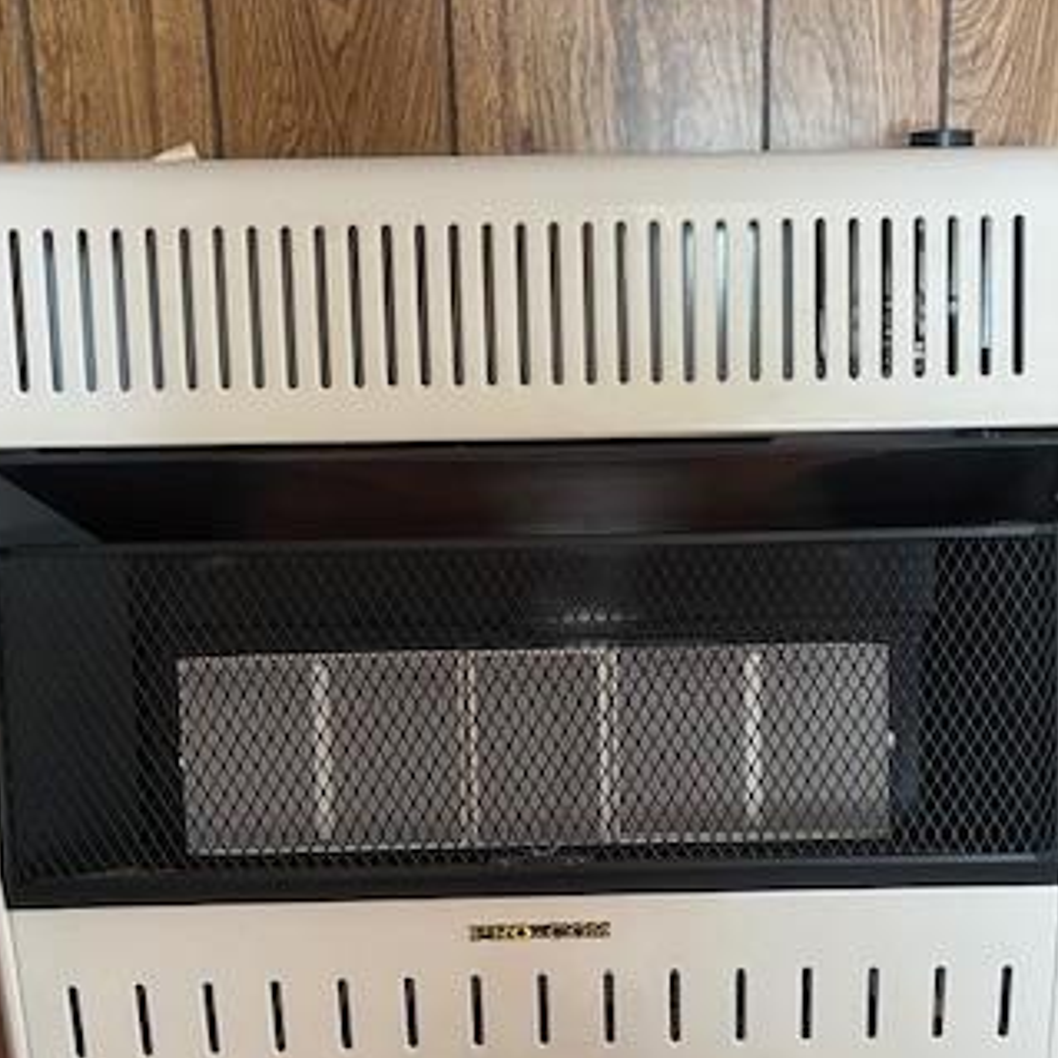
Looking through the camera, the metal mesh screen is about 1.24 metres away.
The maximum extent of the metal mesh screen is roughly 0.58 metres.
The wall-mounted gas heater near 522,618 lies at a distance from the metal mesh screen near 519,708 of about 0.05 metres.
